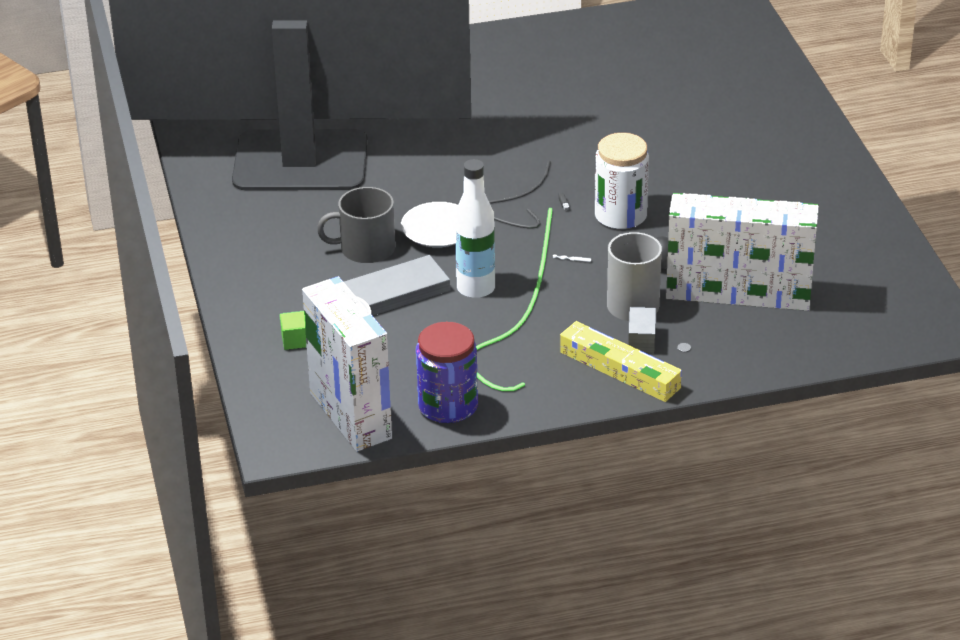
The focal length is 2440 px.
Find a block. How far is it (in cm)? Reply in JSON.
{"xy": [642, 329], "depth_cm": 368.7}
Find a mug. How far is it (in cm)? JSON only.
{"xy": [363, 225], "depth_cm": 384.6}
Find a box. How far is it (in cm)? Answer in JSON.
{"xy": [400, 285], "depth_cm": 380.5}
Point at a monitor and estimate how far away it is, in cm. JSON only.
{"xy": [294, 75], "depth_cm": 397.5}
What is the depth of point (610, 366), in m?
3.650
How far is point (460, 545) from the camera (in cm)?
451.0
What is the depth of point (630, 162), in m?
3.870
